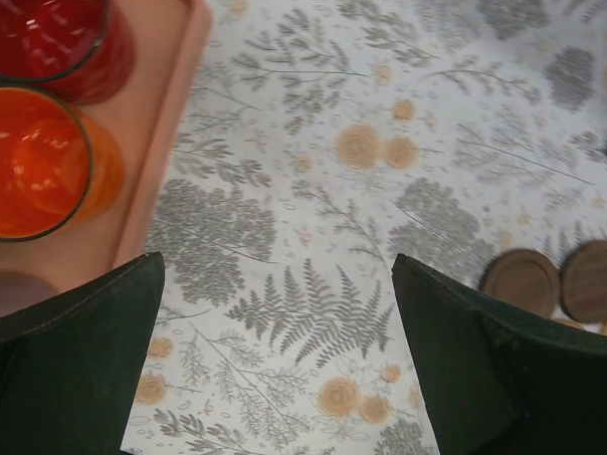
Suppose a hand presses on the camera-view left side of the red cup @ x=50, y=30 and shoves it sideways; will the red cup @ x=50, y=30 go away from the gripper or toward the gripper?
Toward the gripper.
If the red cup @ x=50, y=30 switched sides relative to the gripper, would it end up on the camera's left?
No.
